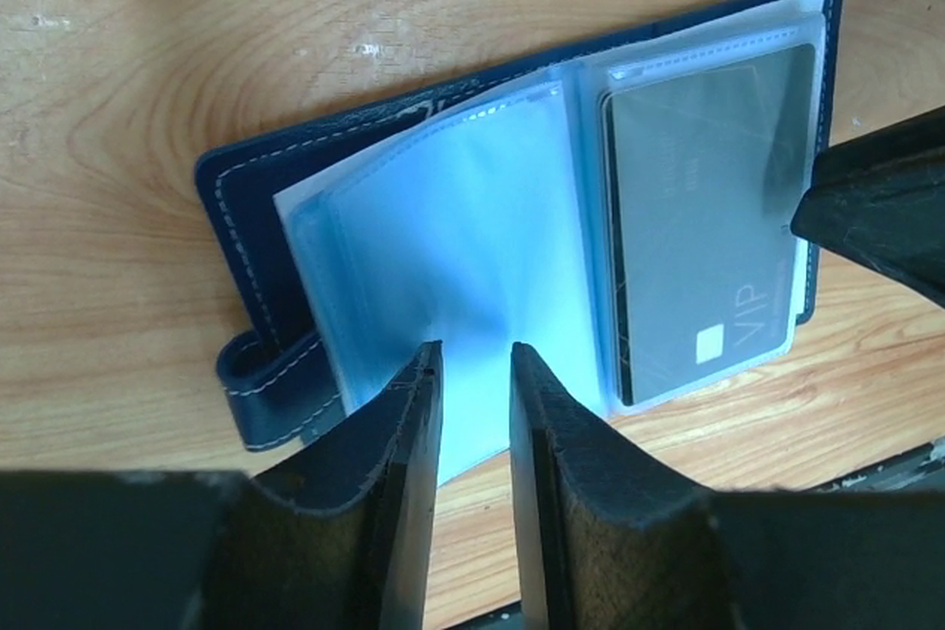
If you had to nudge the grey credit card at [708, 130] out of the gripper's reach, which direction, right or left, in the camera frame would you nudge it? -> right
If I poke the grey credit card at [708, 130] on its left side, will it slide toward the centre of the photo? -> no
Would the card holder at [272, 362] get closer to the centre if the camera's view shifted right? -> no
